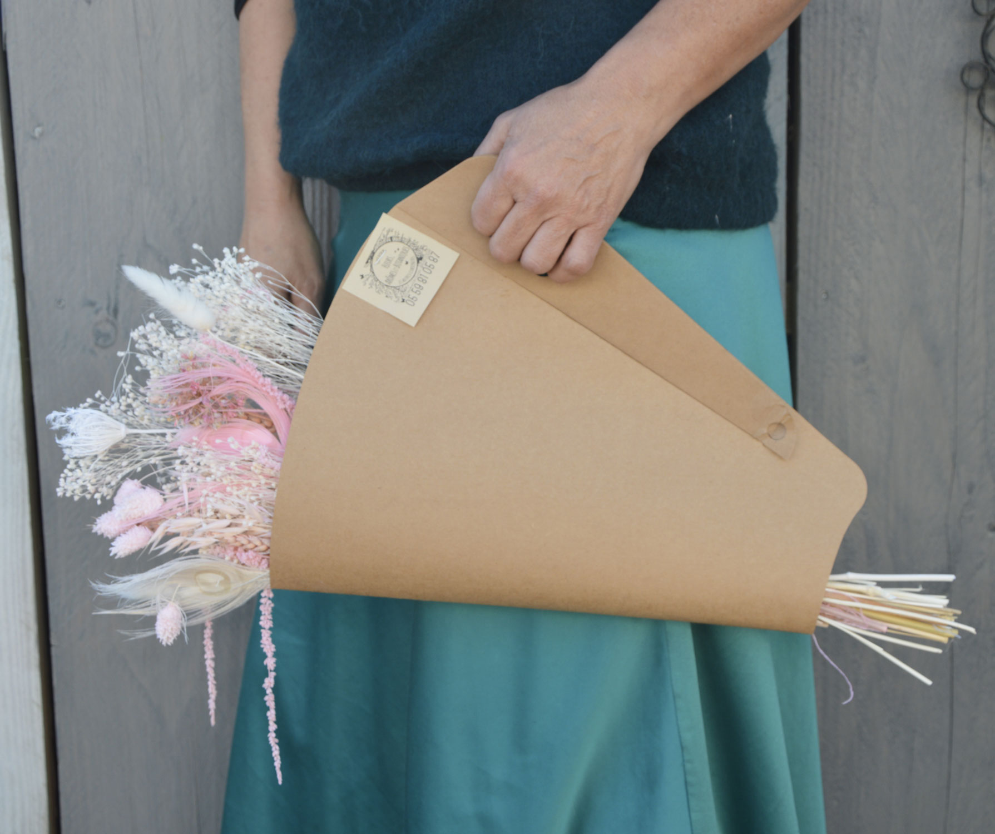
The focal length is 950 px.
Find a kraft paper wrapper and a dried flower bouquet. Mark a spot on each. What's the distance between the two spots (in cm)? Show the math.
Kraft paper wrapper: at (553, 451), depth ≈ 58.0 cm
Dried flower bouquet: at (236, 448), depth ≈ 60.6 cm
Gap in the image plane ≈ 20.2 cm
Depth gap = 60.6 − 58.0 = 2.6 cm
Straight-line distance = √(gap in the image plane² + depth gap²) = √(20.2² + 2.6²) = 20.4 cm
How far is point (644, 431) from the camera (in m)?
0.584
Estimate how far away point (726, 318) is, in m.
0.647
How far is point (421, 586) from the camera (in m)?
0.590
